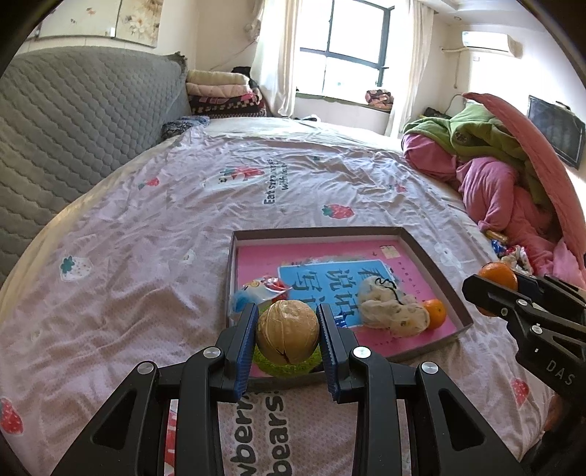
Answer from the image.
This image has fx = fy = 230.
depth of the point at [266, 444]
(A) 0.144 m
(B) 0.019 m
(C) 0.037 m
(D) 0.073 m
=> A
hey which is further back, the walnut at [286, 332] or the grey tray at [431, 272]
(A) the grey tray
(B) the walnut
=> A
i need the depth for the strawberry-print bedsheet at [147, 256]
(A) 0.050 m
(B) 0.091 m
(C) 0.300 m
(D) 0.165 m
=> C
How far away from the viewer does the point at [208, 267] sit?
(A) 0.311 m
(B) 0.452 m
=> A
Could you estimate how far the point at [220, 310] is from the camera?
(A) 1.454 m
(B) 0.259 m
(C) 0.819 m
(D) 0.461 m
=> B
Give the depth of the point at [376, 252] relative to the camera.
(A) 1.299 m
(B) 0.196 m
(C) 0.691 m
(D) 0.368 m
=> D
For this image, determine the depth of the point at [381, 67].
(A) 1.568 m
(B) 3.748 m
(C) 1.014 m
(D) 2.424 m
=> D
Tell me the distance from the camera to the point at [381, 79].
(A) 10.429 m
(B) 2.546 m
(C) 21.107 m
(D) 5.153 m
=> B
